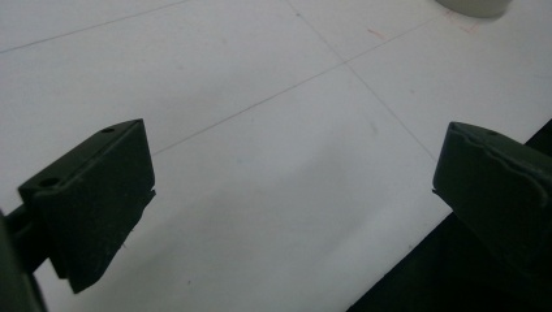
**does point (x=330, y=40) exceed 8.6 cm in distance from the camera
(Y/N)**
Y

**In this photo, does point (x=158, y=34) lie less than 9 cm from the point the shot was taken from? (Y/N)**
N

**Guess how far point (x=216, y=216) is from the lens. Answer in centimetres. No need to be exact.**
Close to 13 cm.

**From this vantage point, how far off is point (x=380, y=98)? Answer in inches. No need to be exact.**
Somewhere near 7 in.

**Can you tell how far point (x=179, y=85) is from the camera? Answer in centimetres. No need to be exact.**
About 16 cm.

